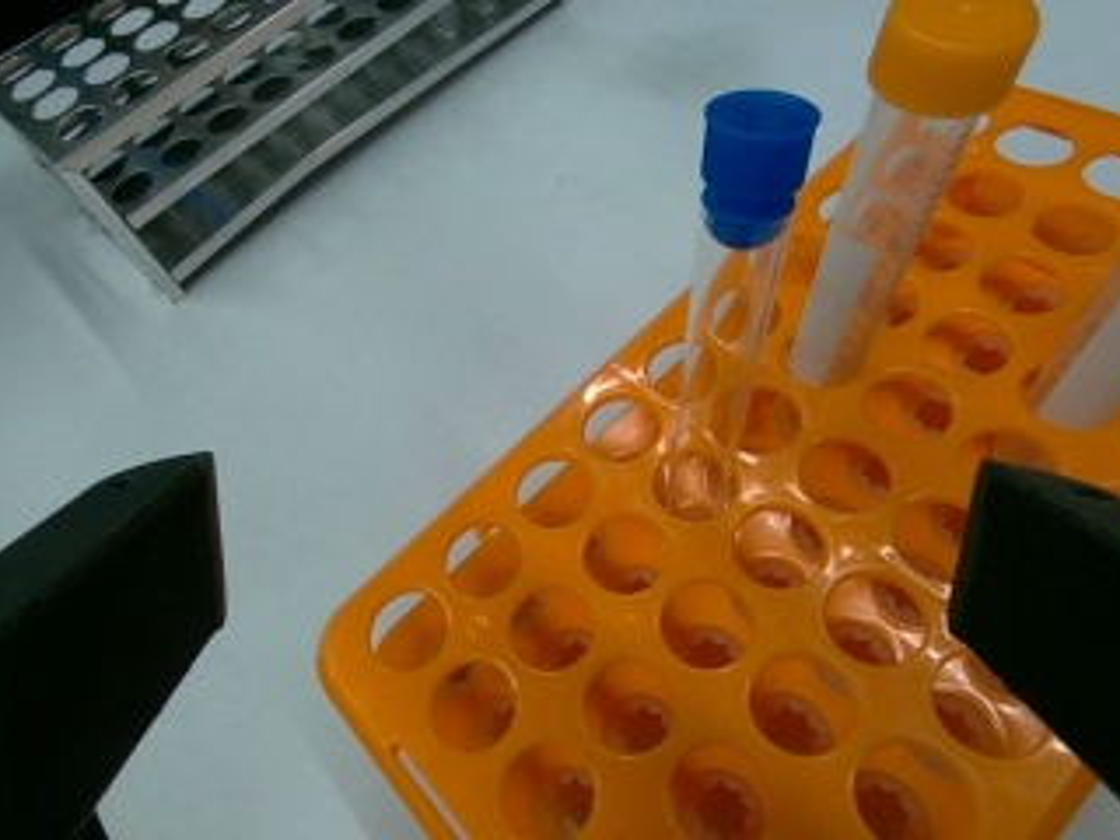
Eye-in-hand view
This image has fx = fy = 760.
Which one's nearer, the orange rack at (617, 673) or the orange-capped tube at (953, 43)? the orange-capped tube
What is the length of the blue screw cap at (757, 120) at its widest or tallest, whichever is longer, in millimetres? ~23 mm
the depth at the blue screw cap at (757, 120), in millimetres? ~108 mm
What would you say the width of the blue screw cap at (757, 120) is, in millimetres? ~14 mm
